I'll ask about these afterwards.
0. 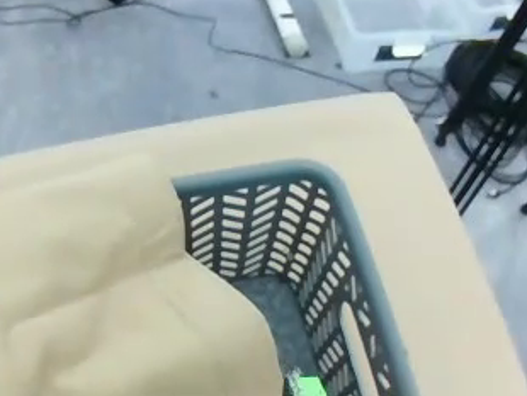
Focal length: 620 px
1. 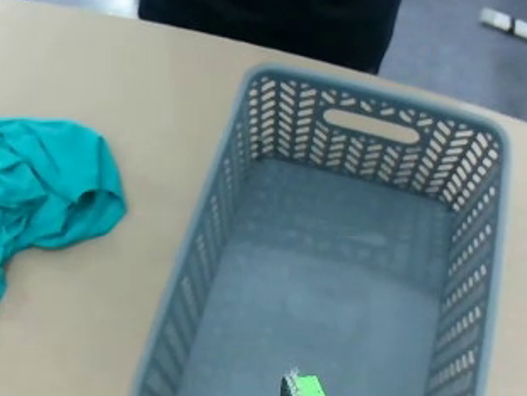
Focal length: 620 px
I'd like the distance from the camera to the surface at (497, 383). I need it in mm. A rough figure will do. 488
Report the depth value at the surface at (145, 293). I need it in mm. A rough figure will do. 523
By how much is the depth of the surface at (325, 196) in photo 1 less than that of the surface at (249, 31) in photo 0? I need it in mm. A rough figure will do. 1176
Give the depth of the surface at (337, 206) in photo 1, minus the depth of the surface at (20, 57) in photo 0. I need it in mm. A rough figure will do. -1058
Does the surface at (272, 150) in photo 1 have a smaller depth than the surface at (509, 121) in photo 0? Yes.
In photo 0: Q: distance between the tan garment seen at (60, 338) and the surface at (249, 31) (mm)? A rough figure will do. 1611
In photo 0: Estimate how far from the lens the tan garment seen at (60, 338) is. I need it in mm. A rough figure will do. 226
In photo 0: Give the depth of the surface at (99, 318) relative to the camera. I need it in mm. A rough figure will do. 246
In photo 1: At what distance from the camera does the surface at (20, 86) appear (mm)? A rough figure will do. 631
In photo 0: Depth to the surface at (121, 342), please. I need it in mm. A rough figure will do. 240
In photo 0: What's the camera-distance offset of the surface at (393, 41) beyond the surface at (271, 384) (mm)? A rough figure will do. 1343
